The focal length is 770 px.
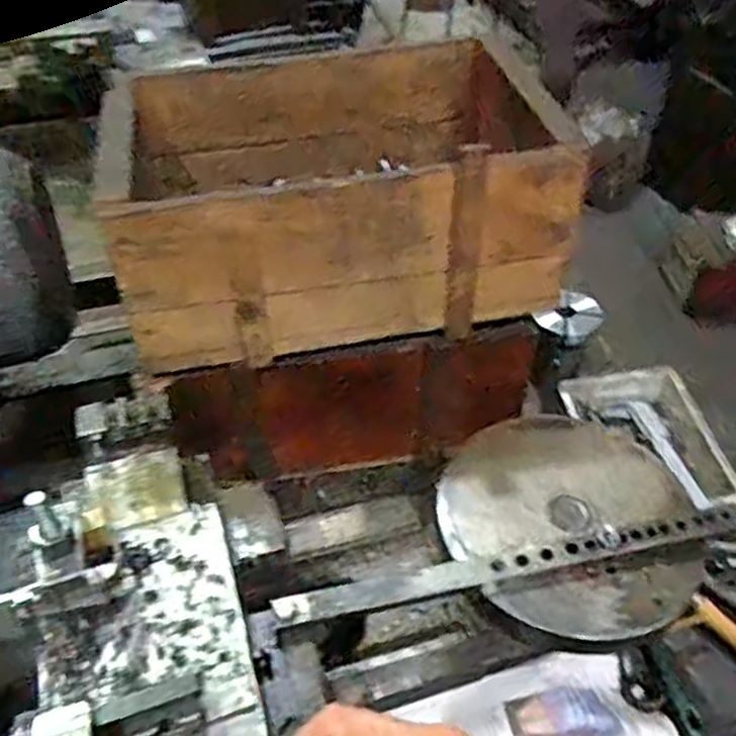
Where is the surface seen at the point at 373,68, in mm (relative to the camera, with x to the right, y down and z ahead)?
(5, -287, 736)

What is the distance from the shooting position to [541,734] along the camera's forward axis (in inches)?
22.17

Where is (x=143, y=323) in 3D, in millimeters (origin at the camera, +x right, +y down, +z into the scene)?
(-169, -34, 577)

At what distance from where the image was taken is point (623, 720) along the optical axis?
1.890 ft

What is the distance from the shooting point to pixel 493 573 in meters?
0.52

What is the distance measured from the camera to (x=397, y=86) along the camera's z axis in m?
0.75

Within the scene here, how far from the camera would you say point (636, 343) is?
2418 millimetres

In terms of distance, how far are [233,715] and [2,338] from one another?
42.5 cm

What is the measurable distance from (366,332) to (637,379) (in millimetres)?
343

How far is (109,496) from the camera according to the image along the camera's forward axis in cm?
55.8

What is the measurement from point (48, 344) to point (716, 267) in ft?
6.26

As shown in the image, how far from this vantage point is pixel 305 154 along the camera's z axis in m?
0.77

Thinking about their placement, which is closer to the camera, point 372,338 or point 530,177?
point 530,177

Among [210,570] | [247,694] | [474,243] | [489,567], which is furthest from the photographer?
[474,243]

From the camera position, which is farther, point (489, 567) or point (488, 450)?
point (488, 450)

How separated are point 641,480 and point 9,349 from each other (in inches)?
21.53

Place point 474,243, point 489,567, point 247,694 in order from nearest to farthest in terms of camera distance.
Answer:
point 247,694
point 489,567
point 474,243

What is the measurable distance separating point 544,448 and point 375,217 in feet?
0.74

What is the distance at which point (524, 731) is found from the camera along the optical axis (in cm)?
56.4

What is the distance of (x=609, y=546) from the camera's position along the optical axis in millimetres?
531

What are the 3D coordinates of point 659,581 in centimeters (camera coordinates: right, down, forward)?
(19.8, 14.5, 52.3)

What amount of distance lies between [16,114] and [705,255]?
176.1 cm

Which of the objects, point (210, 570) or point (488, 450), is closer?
point (210, 570)
